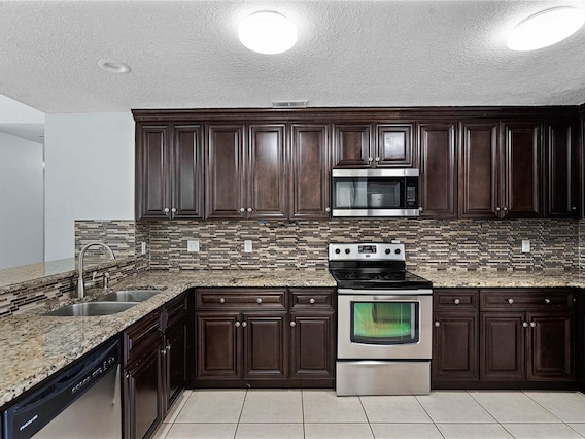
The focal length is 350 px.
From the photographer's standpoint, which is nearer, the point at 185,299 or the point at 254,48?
the point at 254,48

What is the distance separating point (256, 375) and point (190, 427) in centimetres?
65

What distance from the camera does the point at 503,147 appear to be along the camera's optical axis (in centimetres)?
312

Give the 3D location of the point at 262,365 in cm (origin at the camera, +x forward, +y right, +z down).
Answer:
(286, -25, 118)

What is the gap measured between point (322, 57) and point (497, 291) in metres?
2.25

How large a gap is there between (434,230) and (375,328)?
1.23 meters

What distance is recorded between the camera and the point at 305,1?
1.59 m

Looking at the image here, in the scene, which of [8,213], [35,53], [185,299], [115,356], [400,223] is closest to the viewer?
[115,356]

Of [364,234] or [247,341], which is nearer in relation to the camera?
[247,341]

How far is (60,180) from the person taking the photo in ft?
10.6

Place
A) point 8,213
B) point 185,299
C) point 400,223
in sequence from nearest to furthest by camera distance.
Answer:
1. point 185,299
2. point 400,223
3. point 8,213

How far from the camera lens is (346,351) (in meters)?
2.80

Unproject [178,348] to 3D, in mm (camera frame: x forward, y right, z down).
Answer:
(2594, -839, 952)

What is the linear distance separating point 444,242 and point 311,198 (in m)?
1.41

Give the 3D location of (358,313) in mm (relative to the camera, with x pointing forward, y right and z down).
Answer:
(2810, 527, 748)

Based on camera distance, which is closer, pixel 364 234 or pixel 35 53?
pixel 35 53

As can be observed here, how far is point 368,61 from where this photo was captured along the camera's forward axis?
218 cm

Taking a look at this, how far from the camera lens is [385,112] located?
3109mm

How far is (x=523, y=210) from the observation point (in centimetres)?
312

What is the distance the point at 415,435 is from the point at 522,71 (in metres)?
2.48

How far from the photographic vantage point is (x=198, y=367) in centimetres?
285

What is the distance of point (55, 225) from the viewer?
10.7ft

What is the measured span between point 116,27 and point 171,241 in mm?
2107
